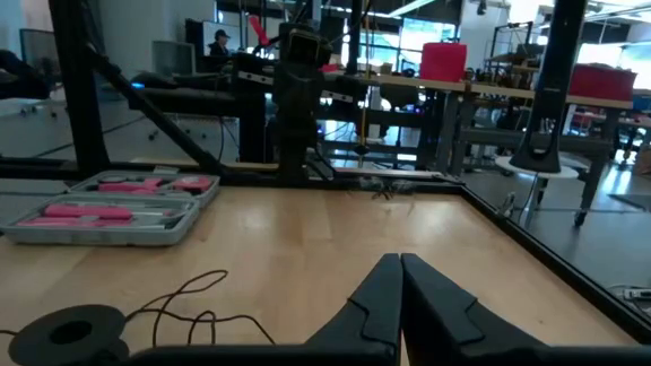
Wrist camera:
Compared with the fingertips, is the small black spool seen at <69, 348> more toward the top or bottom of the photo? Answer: bottom
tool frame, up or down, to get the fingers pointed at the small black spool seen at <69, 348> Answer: down
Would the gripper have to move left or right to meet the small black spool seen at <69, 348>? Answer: left
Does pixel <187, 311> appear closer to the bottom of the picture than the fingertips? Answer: yes
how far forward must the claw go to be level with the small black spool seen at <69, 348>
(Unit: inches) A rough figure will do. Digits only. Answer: 4
